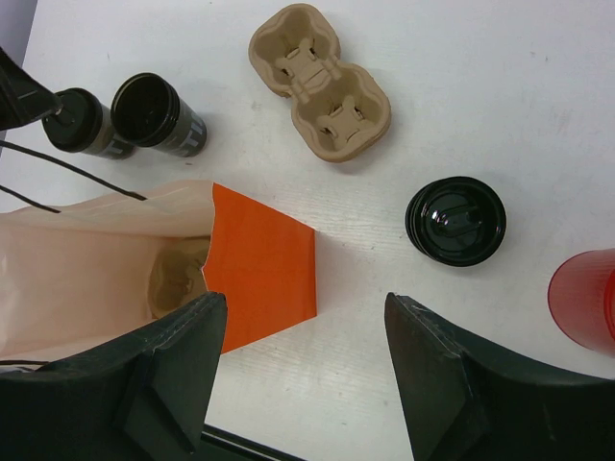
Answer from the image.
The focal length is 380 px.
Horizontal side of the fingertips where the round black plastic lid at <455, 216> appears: right
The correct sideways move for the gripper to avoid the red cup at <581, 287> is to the left.
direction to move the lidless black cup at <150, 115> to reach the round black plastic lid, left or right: right
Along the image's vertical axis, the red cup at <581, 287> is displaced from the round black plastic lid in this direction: down.
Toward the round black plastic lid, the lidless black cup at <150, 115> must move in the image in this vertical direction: down.
